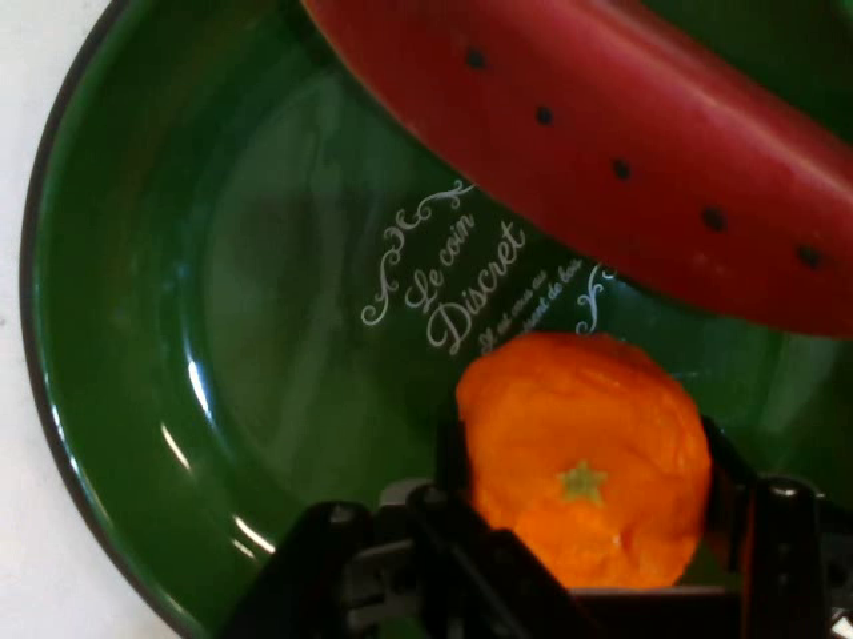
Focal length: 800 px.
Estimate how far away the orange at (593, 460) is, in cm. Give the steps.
Actual span ~ 4.7 cm
Endpoints: (471, 460), (709, 460)
Span in pixels = 709 - 471 = 238 px
Distance from the camera = focal length * actual span / span in pixels = 800 * 4.7 / 238 = 15.8 cm
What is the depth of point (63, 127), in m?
0.20
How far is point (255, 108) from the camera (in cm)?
21.9
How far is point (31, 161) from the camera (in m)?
0.23
